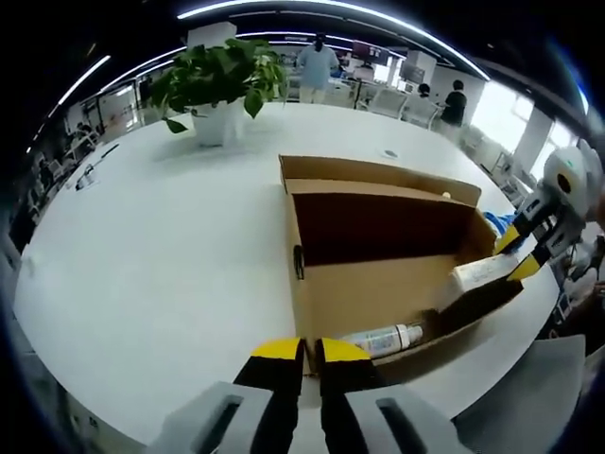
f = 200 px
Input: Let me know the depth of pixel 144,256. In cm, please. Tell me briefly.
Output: The camera is 21.7 cm from pixel 144,256.
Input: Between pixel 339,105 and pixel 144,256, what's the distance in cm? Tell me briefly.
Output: About 310.8 cm.
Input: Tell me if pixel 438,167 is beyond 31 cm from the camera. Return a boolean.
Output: true
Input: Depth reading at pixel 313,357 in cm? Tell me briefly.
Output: The camera is 10.0 cm from pixel 313,357.
